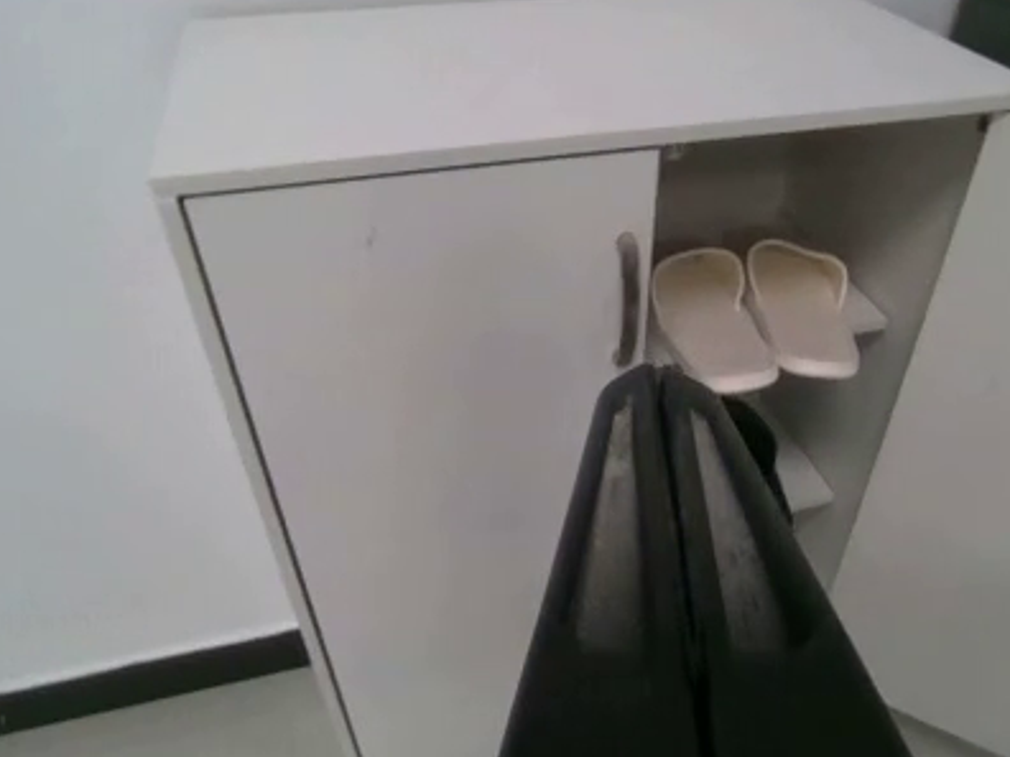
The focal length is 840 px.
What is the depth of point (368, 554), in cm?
50.9
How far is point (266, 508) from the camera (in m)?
0.454
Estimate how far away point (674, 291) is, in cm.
59.1
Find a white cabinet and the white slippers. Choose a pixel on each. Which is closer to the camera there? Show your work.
White cabinet: at (541, 77), depth ≈ 43.2 cm
White slippers: at (771, 312), depth ≈ 58.8 cm
Comparison: 43.2 < 58.8
Closer: white cabinet
